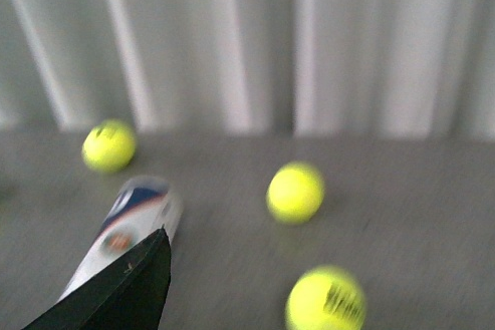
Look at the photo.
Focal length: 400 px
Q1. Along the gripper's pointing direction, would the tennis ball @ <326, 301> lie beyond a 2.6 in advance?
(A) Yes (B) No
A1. (A) Yes

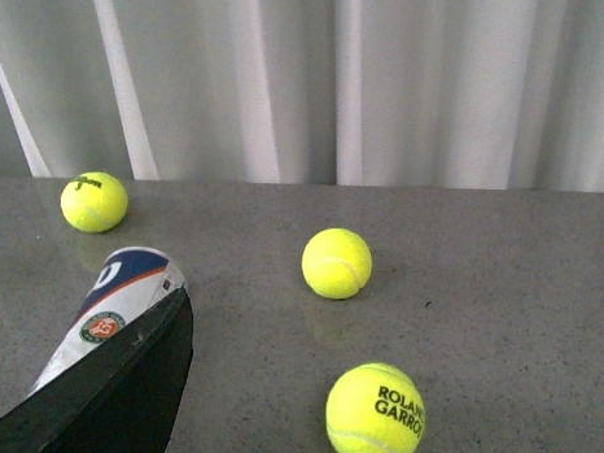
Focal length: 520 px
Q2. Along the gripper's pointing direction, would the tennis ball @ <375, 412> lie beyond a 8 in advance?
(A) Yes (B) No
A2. (B) No

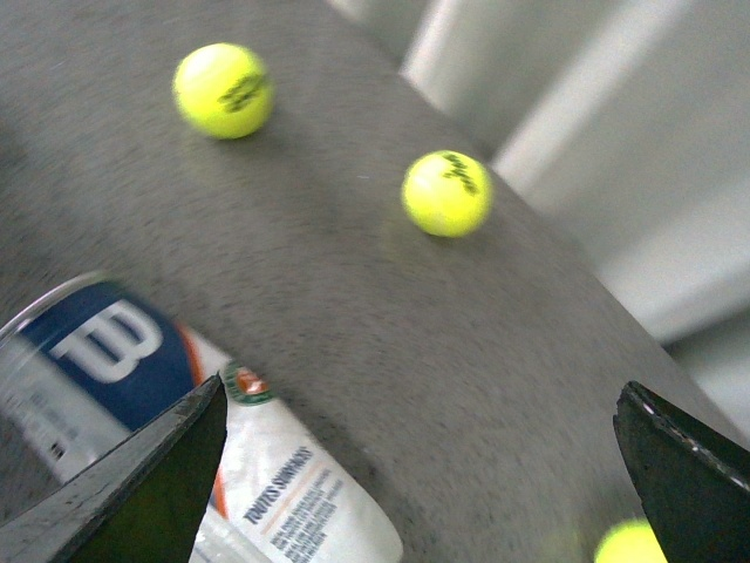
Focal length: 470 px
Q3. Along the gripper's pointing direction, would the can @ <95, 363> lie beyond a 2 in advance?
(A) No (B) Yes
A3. (B) Yes

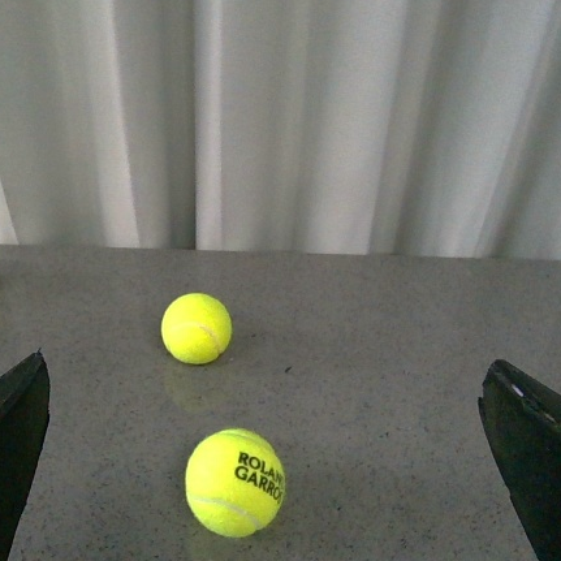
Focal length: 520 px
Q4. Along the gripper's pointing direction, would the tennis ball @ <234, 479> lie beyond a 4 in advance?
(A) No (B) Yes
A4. (B) Yes

